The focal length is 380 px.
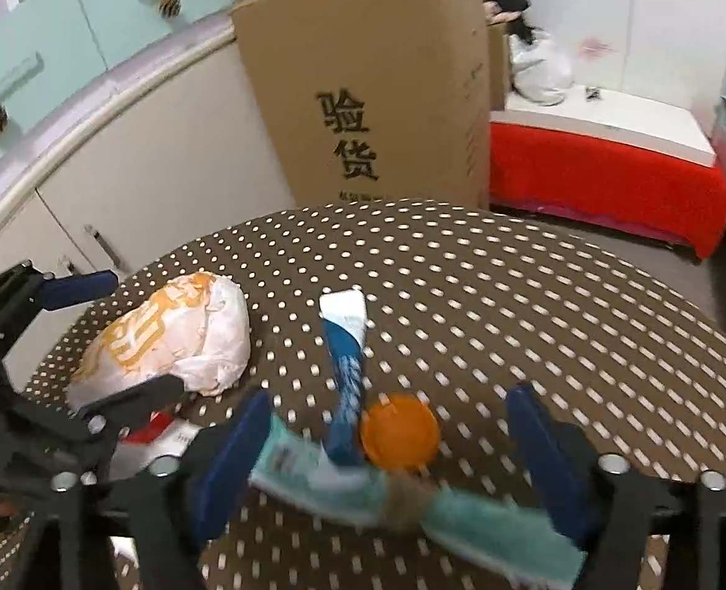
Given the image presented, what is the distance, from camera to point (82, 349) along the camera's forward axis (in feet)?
0.75

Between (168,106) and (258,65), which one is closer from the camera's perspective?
(168,106)

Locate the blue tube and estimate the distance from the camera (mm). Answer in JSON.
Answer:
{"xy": [346, 390], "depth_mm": 157}

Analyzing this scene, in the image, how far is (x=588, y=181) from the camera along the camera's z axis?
34.81 inches

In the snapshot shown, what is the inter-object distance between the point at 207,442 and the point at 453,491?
0.10 m

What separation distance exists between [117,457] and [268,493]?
80 mm

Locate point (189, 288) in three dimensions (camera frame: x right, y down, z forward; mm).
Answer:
(-82, -3, 166)

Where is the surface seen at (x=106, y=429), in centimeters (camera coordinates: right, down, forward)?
(-10.6, 5.5, 12.3)

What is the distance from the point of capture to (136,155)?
0.56 metres

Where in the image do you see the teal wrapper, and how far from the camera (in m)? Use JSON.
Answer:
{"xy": [449, 517], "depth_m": 0.118}

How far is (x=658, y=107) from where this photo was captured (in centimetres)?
80.6

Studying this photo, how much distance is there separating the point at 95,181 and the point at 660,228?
1366 mm

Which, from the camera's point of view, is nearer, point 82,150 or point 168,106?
point 82,150

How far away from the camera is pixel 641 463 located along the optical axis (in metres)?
0.12

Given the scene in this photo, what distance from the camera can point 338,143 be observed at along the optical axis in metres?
0.77

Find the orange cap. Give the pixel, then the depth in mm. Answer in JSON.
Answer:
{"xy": [400, 430], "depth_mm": 138}

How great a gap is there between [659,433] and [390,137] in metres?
0.69

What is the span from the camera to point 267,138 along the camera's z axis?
839mm

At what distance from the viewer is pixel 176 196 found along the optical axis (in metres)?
0.67
